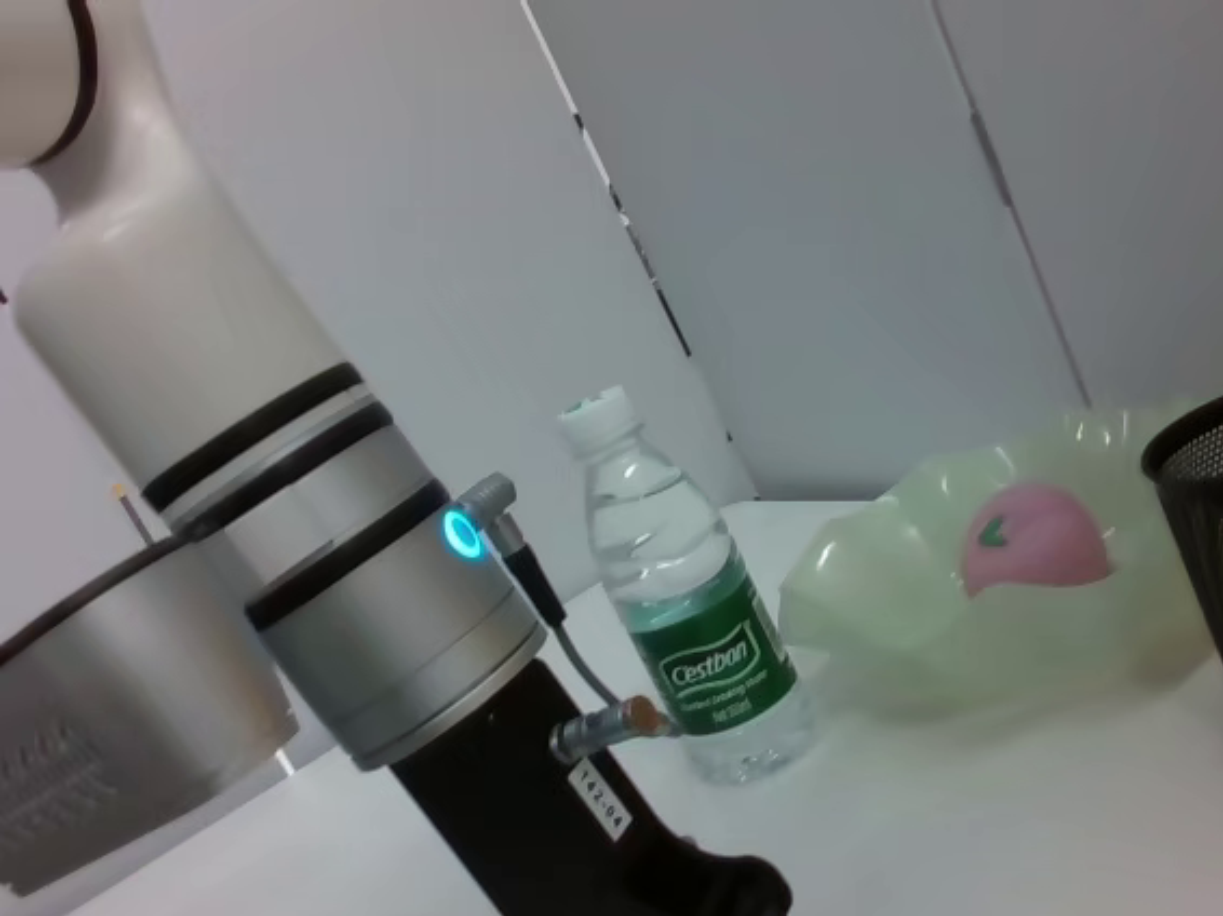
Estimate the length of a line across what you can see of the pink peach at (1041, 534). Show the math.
Real size ≈ 5.8 cm
Edge pixels: (966, 541), (1099, 530)
Apparent size = √((1099 - 966)² + (541 - 530)²) = 133 px
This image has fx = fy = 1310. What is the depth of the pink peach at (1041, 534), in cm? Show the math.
Depth = focal length · real size / apparent size = 1310 · 5.8 / 133 = 57.1 cm
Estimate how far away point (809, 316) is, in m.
0.84
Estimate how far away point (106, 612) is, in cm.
28.9
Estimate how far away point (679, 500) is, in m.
0.54
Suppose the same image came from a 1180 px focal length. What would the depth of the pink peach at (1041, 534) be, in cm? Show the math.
Depth = focal length · real size / apparent size = 1180 · 5.8 / 133 = 51.5 cm
